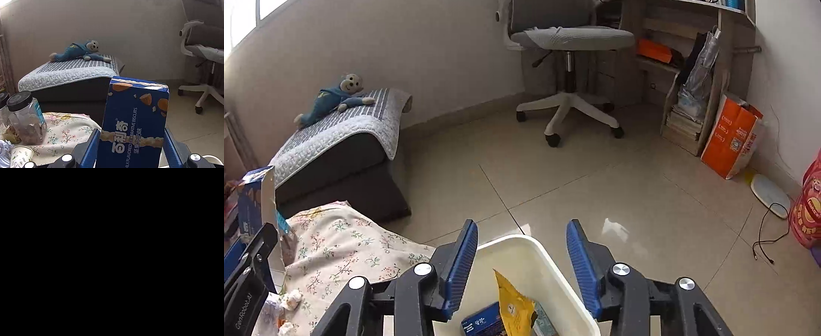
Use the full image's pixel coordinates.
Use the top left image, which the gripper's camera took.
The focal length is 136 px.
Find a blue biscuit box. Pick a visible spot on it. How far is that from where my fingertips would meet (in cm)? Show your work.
Where the fingertips would meet: pixel (131, 133), depth ≈ 13.1 cm
Blue biscuit box: pixel (134, 135), depth ≈ 10.5 cm
Ahead = object depth − fingertip depth = 10.5 − 13.1 = -2.6 cm
Right of the fingertips ≈ 0.3 cm
Down from the fingertips ≈ -0.5 cm
Straight-line distance = √(ahead² + right² + down²) = √((-2.6)² + 0.3² + (-0.5)²) = 2.7 cm
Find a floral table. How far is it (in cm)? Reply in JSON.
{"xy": [62, 139], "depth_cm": 37.7}
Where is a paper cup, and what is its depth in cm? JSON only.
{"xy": [21, 156], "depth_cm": 24.5}
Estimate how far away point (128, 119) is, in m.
0.108
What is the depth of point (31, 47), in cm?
95.6
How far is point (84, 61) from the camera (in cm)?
78.2
